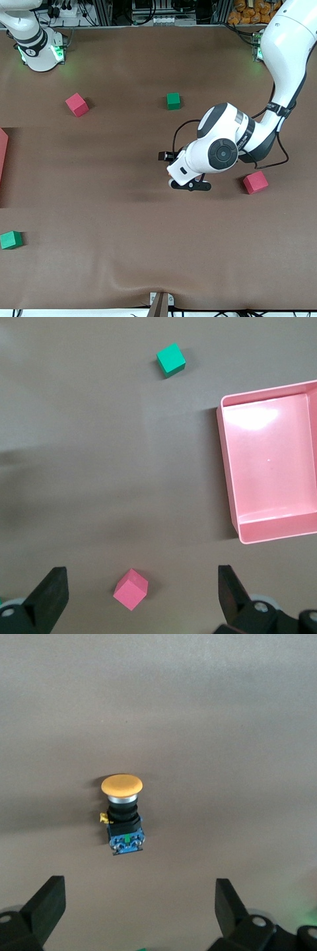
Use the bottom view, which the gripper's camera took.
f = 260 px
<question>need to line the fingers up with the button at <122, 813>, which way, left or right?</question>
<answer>Left</answer>
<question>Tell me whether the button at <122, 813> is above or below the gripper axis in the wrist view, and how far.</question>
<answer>Up by 3.8 cm</answer>
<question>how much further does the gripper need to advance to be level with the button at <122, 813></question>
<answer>8.2 cm</answer>
